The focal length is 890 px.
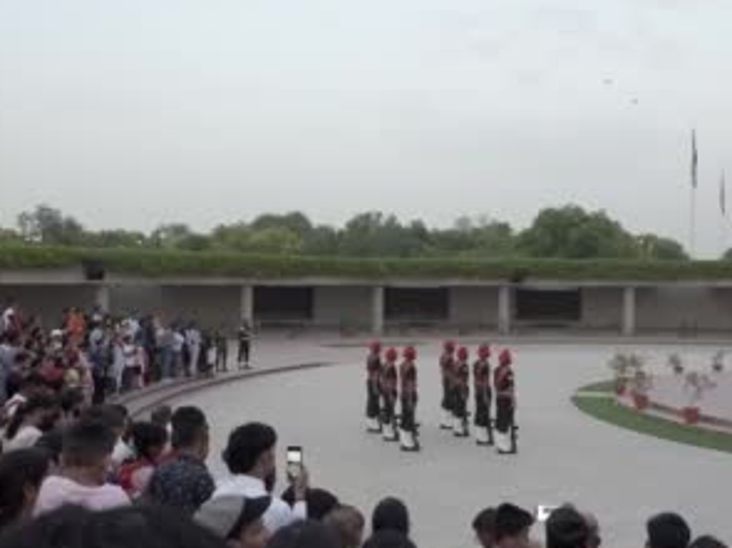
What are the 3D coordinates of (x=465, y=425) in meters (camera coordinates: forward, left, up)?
(13.11, -1.49, -2.26)

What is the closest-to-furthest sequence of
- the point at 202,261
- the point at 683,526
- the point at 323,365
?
the point at 683,526
the point at 323,365
the point at 202,261

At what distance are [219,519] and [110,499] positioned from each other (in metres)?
0.59

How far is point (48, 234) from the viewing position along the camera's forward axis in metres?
55.6

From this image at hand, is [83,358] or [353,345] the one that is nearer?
[83,358]

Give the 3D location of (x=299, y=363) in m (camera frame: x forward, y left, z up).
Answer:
(24.16, 1.79, -2.44)

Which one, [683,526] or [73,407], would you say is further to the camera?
[73,407]

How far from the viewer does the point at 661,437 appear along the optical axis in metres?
12.9

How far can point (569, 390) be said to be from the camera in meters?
18.6

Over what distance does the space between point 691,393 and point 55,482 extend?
14.4 meters

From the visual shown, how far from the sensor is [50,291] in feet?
93.0

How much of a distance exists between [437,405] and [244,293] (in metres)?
16.6

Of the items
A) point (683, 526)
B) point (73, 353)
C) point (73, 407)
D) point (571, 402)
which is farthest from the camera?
point (571, 402)

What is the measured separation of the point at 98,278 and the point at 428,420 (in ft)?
45.9

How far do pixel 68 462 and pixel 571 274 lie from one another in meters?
32.2

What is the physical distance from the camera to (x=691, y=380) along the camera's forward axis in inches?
591

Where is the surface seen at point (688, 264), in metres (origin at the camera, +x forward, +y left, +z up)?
(34.00, -12.63, 0.38)

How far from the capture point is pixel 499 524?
3.67 meters

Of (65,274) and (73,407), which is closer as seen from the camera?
(73,407)

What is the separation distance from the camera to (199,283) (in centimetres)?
3165

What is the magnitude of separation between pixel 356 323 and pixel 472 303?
514cm

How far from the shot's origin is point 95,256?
84.3 ft

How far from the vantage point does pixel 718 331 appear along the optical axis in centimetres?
3625
